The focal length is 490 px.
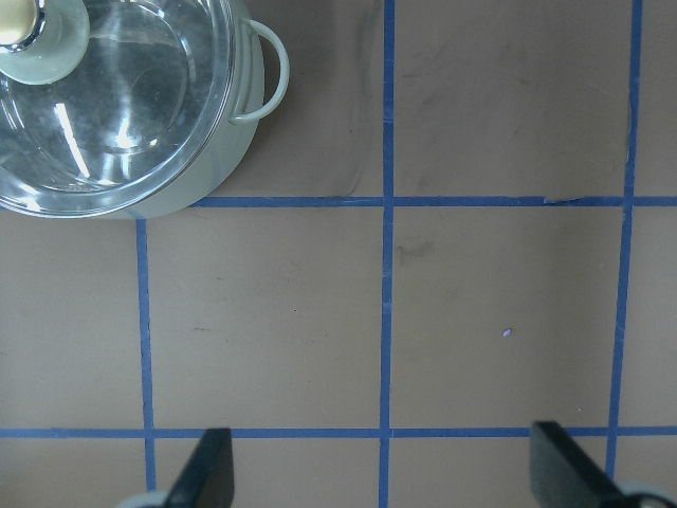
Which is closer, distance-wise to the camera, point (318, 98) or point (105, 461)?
point (318, 98)

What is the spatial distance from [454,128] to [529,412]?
29.8 cm

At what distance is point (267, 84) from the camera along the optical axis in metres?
0.464

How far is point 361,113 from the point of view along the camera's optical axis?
18.46 inches

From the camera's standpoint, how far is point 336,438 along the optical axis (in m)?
0.505

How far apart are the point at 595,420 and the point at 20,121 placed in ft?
1.938

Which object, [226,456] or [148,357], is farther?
[148,357]

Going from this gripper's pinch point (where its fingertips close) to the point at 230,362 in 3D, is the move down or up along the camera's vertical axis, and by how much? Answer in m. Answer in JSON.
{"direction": "down", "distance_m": 0.053}

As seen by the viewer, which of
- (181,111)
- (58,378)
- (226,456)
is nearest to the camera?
(226,456)

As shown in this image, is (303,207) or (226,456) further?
(303,207)

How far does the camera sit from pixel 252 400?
501 millimetres

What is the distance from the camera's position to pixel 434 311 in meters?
0.491

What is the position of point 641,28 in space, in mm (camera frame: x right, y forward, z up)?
(281, 459, 211)

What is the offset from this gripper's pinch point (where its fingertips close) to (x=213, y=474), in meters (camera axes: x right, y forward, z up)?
(-0.044, -0.037, 0.004)

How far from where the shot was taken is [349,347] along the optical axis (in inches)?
19.48

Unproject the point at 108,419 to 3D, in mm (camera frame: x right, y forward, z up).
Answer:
(-244, 504, -174)

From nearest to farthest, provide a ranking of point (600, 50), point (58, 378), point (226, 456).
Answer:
1. point (226, 456)
2. point (600, 50)
3. point (58, 378)

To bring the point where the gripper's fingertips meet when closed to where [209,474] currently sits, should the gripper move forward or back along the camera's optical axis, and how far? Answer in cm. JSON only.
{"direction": "back", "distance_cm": 4.0}

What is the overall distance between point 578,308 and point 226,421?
375 millimetres

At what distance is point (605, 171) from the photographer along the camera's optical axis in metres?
0.475

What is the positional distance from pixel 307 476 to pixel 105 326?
0.848 feet

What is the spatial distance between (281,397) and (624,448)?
1.182 ft

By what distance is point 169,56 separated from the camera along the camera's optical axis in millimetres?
394

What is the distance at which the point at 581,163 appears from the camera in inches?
18.65

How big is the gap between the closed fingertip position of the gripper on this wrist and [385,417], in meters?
0.362

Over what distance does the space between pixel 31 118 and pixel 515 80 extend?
41.8 centimetres

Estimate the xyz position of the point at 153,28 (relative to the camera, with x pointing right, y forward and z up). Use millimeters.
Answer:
(-156, 397, 181)
